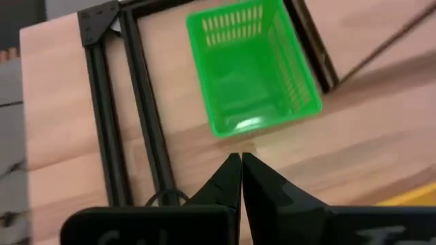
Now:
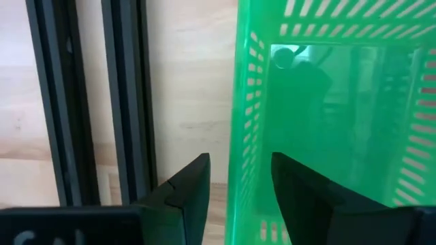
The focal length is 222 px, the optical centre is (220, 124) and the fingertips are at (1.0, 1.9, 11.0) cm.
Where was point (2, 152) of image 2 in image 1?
[53, 160]
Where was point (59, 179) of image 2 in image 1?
[104, 159]
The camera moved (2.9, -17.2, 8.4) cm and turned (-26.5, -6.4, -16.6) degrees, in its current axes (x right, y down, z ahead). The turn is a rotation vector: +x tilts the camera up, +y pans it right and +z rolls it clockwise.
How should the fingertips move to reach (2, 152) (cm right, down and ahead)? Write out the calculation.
In image 1: (53, 160)
Lens distortion: small
Without the rotation = (53, 160) rotated by (26.5, 6.4, 16.6) degrees = (89, 10)
Parallax in y = 10 - 152 = -142 px
Pixels from centre = 10 - 124 = -114 px
Depth = (focal length * move down - pixels from centre * move ahead) / parallax = (222 * (-17.2) - (-114) * 8.4) / (-142) = (-3818.4 - (-957.6)) / (-142) = -2860.8 / (-142) = 20.1 cm
Right of the camera ~ -20.0 cm
Down from the camera ~ 2.5 cm
From the fingertips = (right, down, depth) - fingertips = (-20.0, 2.5, 20.1) - (1.0, 1.9, 11.0) = (-21.0, 0.6, 9.1) cm
Between the fingers? no
